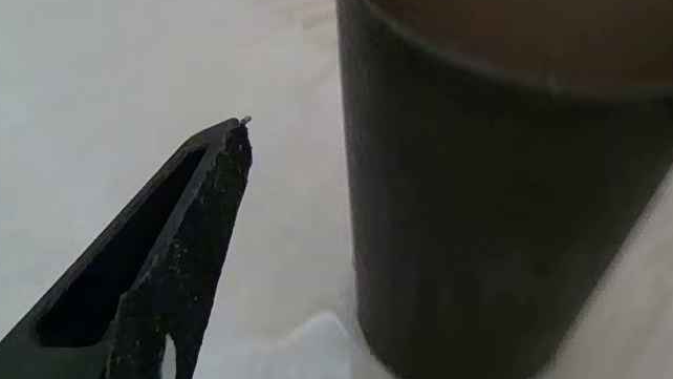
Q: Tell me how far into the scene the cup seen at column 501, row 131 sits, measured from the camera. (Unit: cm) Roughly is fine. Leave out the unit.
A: 12
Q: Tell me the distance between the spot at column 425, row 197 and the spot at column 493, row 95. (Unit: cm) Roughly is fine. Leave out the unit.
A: 3
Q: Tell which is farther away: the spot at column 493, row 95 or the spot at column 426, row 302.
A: spot at column 426, row 302
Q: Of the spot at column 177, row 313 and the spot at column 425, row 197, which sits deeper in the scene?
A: spot at column 425, row 197
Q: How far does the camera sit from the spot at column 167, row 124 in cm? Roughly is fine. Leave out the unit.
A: 29
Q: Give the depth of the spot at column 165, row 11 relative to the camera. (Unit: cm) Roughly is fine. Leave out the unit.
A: 35
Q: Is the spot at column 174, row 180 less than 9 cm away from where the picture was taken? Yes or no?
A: No
